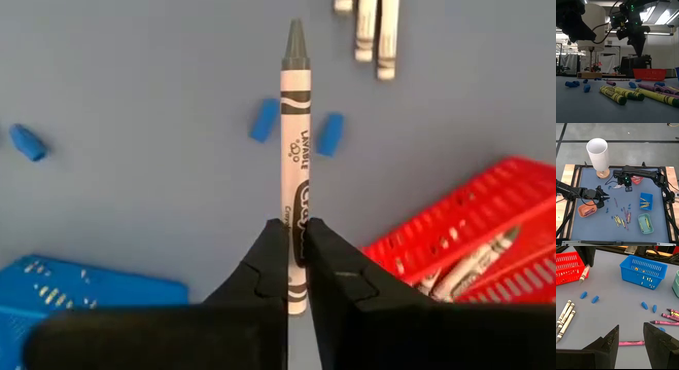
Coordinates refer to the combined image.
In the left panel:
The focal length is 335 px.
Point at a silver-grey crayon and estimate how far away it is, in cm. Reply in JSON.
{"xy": [294, 122], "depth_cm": 9.2}
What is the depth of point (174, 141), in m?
0.20
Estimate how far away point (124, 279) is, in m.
0.24
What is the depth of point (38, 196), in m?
0.23
